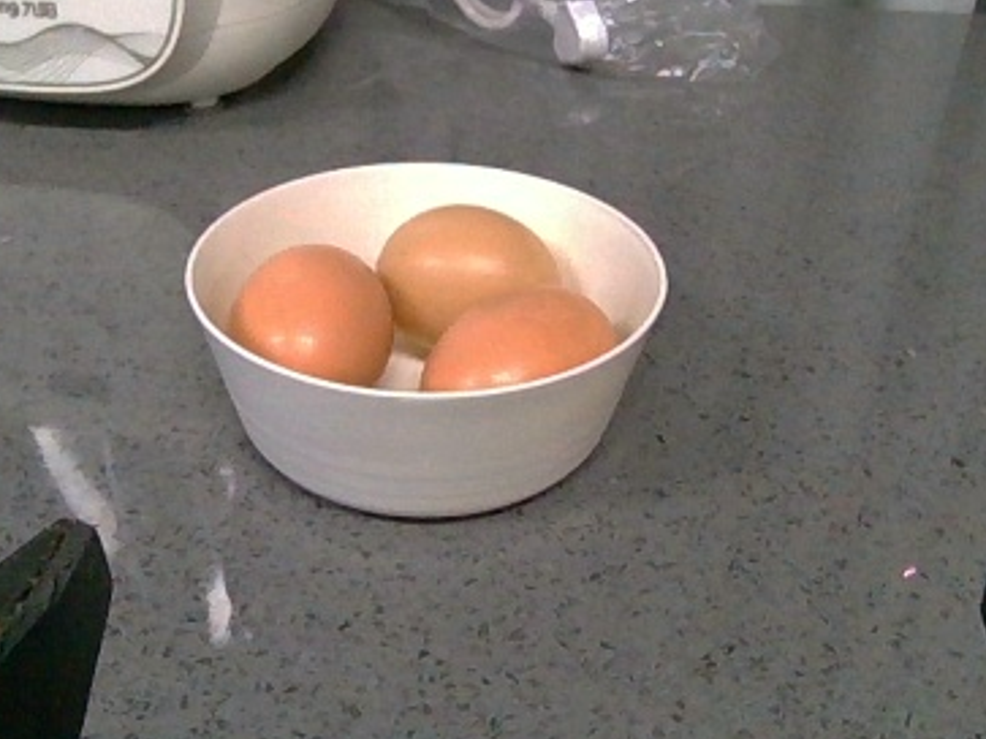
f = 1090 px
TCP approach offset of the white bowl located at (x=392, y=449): 11.2 centimetres
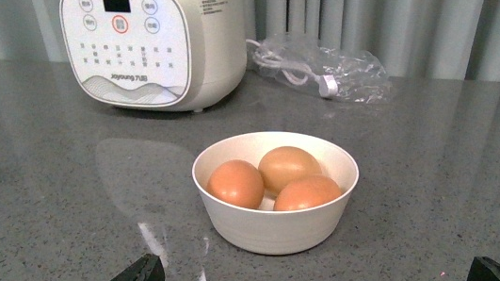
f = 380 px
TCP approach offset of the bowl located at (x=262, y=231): 11.3 centimetres
